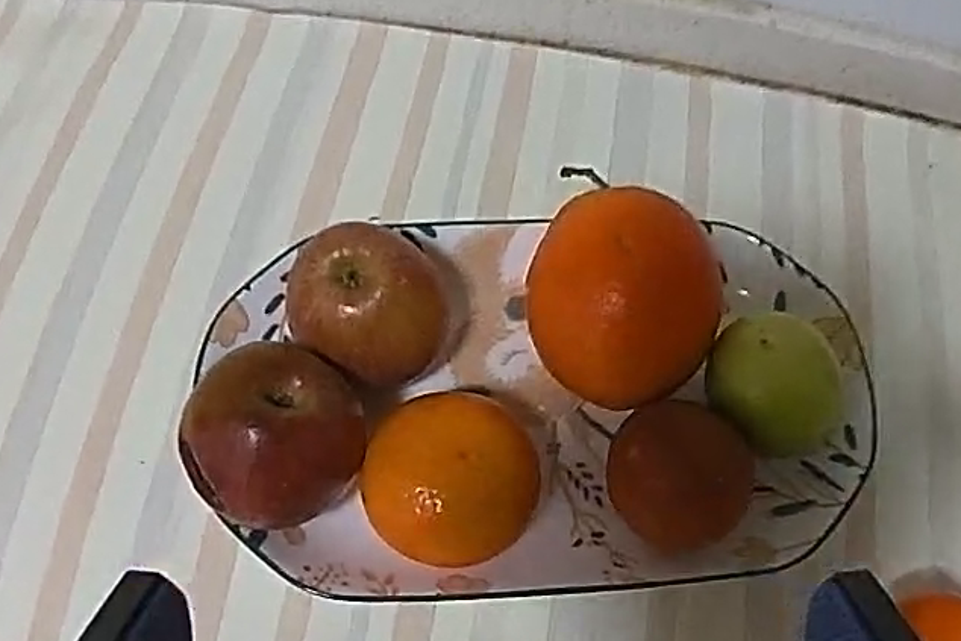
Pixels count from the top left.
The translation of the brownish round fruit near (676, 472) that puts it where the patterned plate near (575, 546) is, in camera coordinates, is 1.3 inches left, 1.3 inches down and 1.1 inches forward.
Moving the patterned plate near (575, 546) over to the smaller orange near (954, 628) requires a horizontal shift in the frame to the right.
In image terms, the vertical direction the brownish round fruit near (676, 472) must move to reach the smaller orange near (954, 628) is down.
